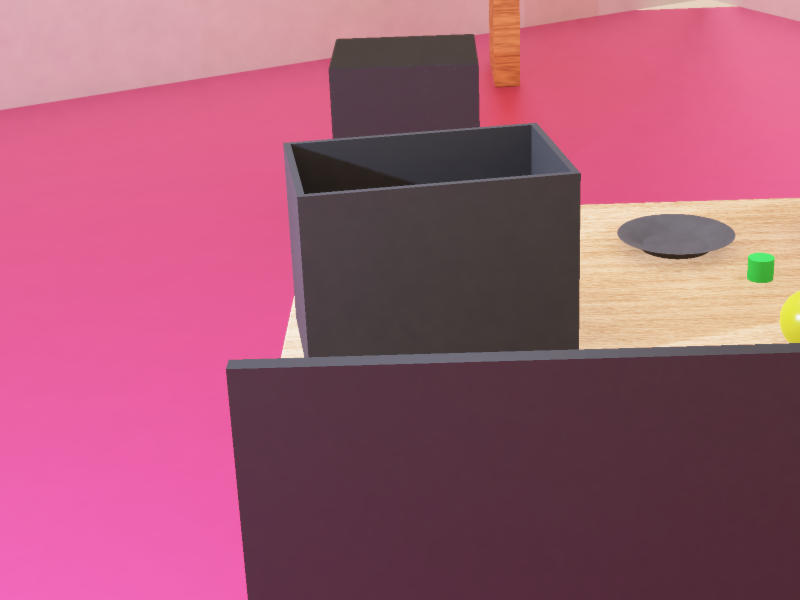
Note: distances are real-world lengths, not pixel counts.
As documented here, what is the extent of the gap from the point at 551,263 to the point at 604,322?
179mm

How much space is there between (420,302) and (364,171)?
0.704 feet

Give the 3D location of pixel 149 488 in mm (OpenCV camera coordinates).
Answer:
(-450, 338, 2583)

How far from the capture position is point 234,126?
474.8 centimetres

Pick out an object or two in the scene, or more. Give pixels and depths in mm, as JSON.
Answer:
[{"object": "plate", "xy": [676, 235], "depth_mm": 1944}]

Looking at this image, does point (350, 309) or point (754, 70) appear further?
point (754, 70)

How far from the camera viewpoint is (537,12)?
5.96 m

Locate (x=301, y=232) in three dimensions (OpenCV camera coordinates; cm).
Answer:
(-10.2, -7.0, 149.6)

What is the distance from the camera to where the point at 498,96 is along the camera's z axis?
16.291 feet

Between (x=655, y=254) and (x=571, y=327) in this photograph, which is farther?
(x=655, y=254)

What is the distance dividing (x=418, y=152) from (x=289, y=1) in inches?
153.27

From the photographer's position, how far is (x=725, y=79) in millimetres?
5056

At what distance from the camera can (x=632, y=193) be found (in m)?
3.97

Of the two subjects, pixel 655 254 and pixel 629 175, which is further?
pixel 629 175

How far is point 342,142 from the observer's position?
166.6 centimetres

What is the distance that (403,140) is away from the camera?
1.68 m

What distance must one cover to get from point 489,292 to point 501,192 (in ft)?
0.37

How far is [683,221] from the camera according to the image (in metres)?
1.97
